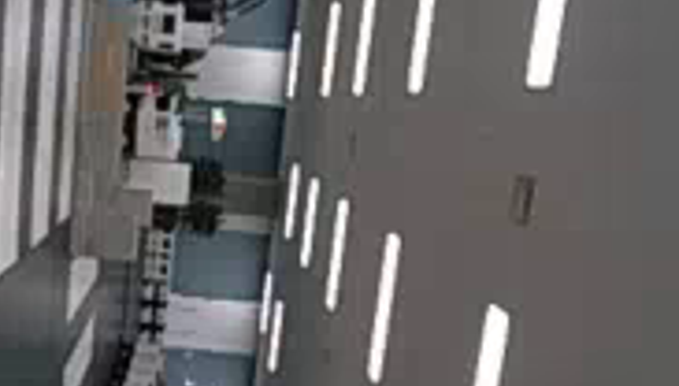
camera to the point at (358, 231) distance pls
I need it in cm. 817.8 cm
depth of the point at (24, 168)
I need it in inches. 175.1 in
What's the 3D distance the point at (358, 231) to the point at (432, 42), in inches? 91.6 in
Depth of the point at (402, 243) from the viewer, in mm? 6640 mm
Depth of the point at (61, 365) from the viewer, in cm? 648.9 cm
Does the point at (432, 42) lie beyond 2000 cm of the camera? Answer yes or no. no
